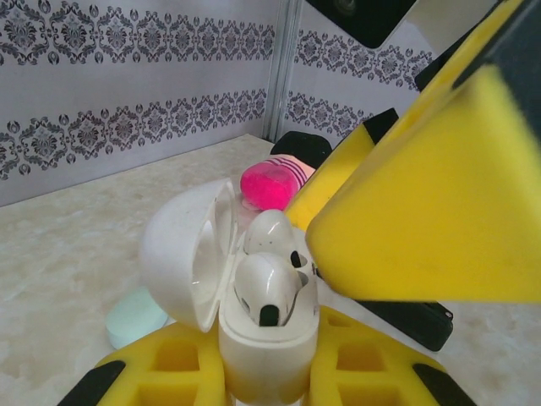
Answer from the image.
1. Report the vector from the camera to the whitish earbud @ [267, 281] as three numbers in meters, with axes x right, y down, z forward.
[0.001, 0.015, 0.065]
